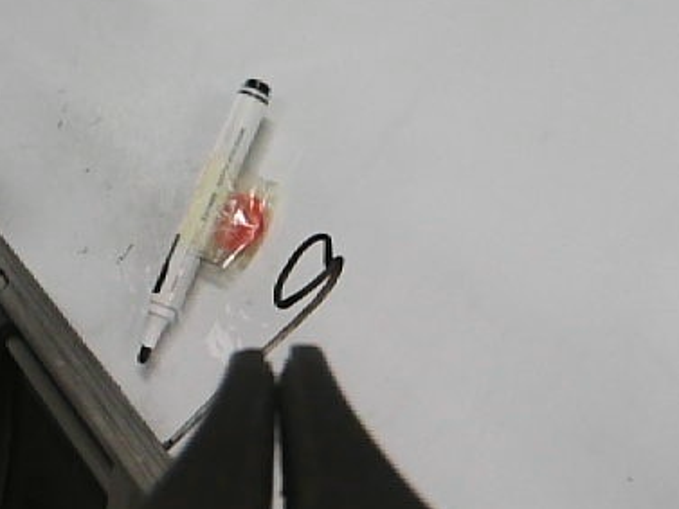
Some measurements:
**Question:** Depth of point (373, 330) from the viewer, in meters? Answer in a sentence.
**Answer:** From the lens, point (373, 330) is about 0.374 meters away.

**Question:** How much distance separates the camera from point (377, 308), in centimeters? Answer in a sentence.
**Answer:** In camera coordinates, point (377, 308) has a depth of 37.6 centimeters.

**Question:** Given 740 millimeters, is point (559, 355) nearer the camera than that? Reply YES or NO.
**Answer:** YES.

